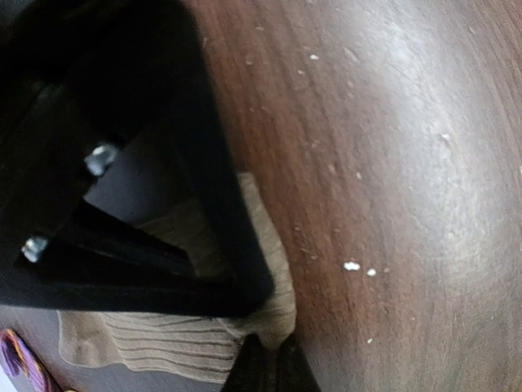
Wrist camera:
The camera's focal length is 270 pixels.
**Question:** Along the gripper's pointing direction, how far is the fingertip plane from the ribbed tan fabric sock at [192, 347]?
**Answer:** 0.3 inches

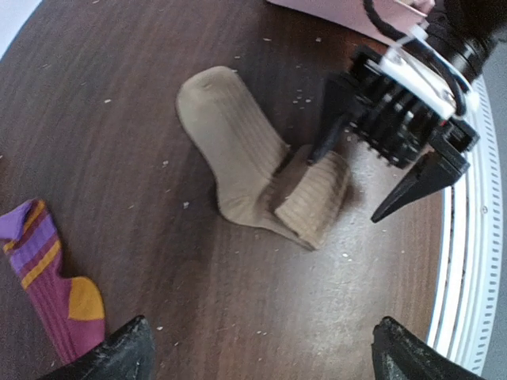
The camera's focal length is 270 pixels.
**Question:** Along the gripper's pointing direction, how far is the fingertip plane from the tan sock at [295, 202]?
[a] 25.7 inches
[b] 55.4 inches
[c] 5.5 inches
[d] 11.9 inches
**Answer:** c

